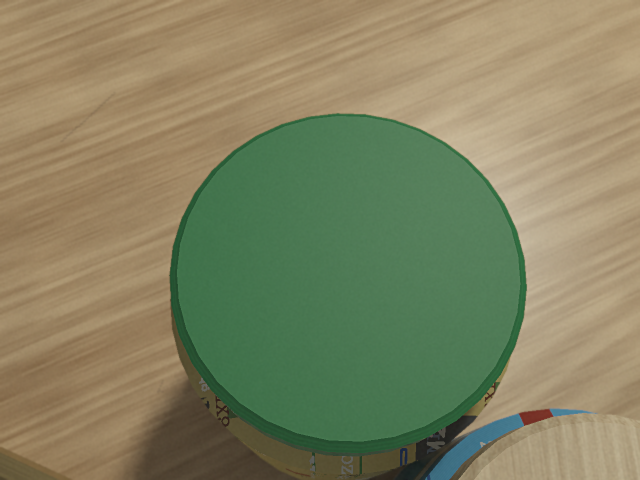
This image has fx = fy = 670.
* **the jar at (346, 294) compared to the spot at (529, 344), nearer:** the jar at (346, 294)
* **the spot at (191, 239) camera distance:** 144 mm
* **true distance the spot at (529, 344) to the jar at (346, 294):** 140 mm
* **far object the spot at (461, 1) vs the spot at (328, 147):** the spot at (461, 1)
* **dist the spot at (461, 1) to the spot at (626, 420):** 230 mm
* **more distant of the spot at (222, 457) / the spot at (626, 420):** the spot at (222, 457)
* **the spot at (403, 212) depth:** 147 mm
